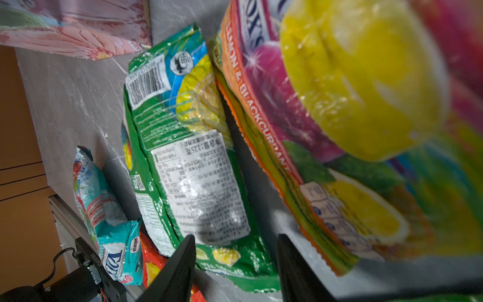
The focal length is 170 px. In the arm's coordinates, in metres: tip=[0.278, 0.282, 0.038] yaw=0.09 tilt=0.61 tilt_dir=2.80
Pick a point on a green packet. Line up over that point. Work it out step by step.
Green packet: at (188, 167)
Where the gripper would land: (239, 241)
Gap right in the picture ≈ -0.027 m
Gap up in the picture ≈ 0.039 m
Picture right, in the arm's axes = (cos(yaw), sin(yaw)) = (cos(0.09), sin(0.09)) = (0.996, 0.090)
Picture up, in the arm's axes = (-sin(yaw), cos(yaw)) = (-0.090, 0.996)
Move = gap right × picture right + gap up × picture up = -0.027 × (0.996, 0.090) + 0.039 × (-0.090, 0.996) = (-0.030, 0.036) m
Target = tip + move = (0.278, 0.282) + (-0.030, 0.036) = (0.248, 0.318) m
Distance to move = √((-0.030)² + 0.036²) = 0.047 m
Lined up before the move (within 0.02 m)? 0.047 ≥ 0.02, so no
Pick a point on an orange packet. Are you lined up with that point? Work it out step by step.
Orange packet: at (274, 125)
Where the gripper would land: (239, 241)
Gap right in the picture ≈ 0.019 m
Gap up in the picture ≈ 0.063 m
Picture right, in the arm's axes = (cos(yaw), sin(yaw)) = (cos(0.09), sin(0.09)) = (0.996, 0.090)
Picture up, in the arm's axes = (-sin(yaw), cos(yaw)) = (-0.090, 0.996)
Move = gap right × picture right + gap up × picture up = 0.019 × (0.996, 0.090) + 0.063 × (-0.090, 0.996) = (0.013, 0.064) m
Target = tip + move = (0.278, 0.282) + (0.013, 0.064) = (0.291, 0.346) m
Distance to move = √(0.013² + 0.064²) = 0.065 m
Lined up (within 0.02 m)? 0.065 ≥ 0.02, so no
